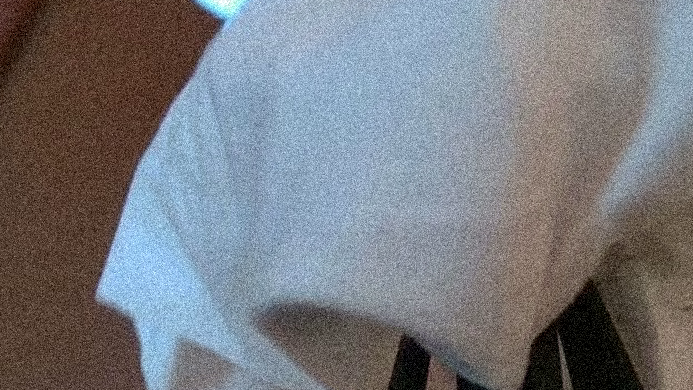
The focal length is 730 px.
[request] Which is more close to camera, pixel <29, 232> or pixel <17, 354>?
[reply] pixel <17, 354>
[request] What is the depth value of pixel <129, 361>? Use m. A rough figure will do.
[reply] 1.0 meters
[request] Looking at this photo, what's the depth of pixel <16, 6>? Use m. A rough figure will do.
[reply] 1.9 meters
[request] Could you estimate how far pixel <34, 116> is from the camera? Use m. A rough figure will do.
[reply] 1.5 meters
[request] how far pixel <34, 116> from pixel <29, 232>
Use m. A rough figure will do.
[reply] 0.4 meters
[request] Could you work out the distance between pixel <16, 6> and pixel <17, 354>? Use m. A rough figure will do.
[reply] 1.1 meters
